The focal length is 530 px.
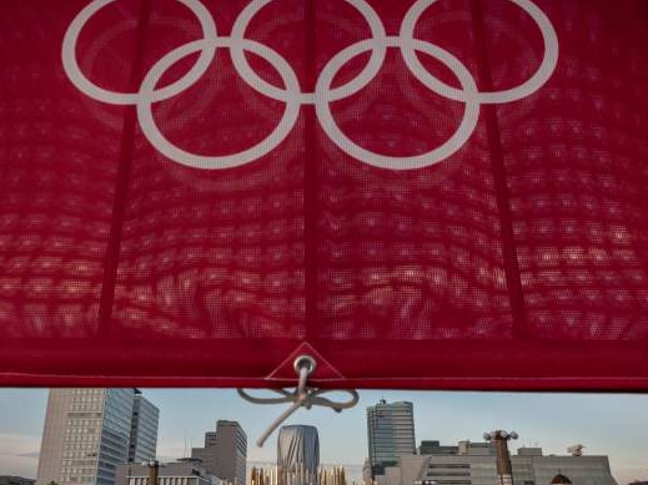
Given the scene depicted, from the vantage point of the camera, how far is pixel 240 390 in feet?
4.92

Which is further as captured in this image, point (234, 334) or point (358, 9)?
point (358, 9)

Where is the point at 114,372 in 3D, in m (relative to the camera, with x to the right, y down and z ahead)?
(-0.64, 0.40, 1.57)

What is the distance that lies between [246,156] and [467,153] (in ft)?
2.63

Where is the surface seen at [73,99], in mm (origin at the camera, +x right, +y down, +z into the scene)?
(-955, -544, 1995)

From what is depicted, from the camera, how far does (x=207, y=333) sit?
5.36 ft

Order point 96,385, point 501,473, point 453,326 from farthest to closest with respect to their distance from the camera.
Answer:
point 501,473 → point 453,326 → point 96,385

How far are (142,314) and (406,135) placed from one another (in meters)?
1.13

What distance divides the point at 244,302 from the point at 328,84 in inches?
36.8

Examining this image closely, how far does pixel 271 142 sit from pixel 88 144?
2.21ft

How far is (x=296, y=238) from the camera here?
1.84 m

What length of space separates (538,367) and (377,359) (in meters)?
0.48

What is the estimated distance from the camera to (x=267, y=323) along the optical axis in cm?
168

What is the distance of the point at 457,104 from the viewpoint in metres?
2.09

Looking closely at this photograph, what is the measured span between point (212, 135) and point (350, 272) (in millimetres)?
736

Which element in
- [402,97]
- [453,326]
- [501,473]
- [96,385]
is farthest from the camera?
[501,473]

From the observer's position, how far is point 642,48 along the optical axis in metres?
2.21

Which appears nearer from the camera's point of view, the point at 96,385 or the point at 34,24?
the point at 96,385

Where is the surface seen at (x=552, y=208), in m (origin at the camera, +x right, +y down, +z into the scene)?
(0.80, -0.12, 1.94)

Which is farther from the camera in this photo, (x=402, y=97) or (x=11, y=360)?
(x=402, y=97)

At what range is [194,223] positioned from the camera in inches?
71.8

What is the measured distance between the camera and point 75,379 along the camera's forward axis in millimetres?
1544

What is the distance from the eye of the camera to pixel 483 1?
2264 millimetres
